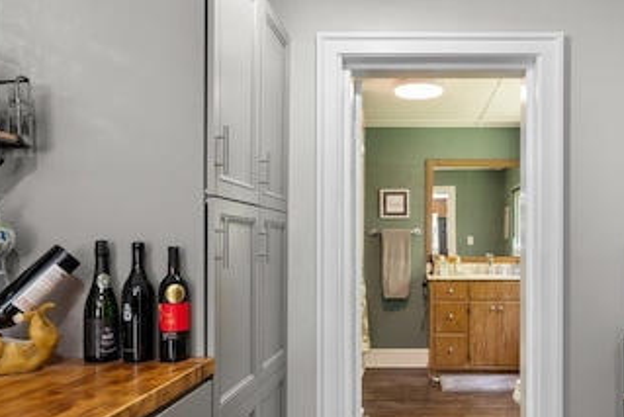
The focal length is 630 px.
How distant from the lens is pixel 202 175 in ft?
6.10

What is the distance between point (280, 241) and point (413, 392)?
122 inches

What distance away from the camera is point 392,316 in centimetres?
656

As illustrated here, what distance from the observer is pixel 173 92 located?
188 cm

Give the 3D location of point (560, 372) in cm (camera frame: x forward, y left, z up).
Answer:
(251, -106, -70)

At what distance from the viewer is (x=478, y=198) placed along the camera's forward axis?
6.75 meters

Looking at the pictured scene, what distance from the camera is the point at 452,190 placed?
265 inches

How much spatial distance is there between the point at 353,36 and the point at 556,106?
914 mm

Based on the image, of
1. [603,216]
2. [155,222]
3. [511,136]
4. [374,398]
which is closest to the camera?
[155,222]

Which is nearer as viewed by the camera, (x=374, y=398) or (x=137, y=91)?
(x=137, y=91)

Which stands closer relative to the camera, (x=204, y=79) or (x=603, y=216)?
(x=204, y=79)

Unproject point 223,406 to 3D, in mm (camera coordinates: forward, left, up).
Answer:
(1873, 251, -582)

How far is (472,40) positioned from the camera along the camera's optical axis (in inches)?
106

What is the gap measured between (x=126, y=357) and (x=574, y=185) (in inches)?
74.6

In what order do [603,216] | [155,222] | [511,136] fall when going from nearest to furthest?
[155,222]
[603,216]
[511,136]

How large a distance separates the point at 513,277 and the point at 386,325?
1.44m

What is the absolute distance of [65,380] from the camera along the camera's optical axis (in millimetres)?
1590

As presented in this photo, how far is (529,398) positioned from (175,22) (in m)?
2.02

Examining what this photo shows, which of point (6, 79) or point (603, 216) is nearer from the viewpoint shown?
point (6, 79)

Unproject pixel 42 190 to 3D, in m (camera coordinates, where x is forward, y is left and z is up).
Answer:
(1.94, 0.73, 0.04)

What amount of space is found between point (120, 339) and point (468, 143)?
211 inches

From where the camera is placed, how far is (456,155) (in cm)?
660

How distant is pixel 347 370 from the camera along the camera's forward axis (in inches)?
109
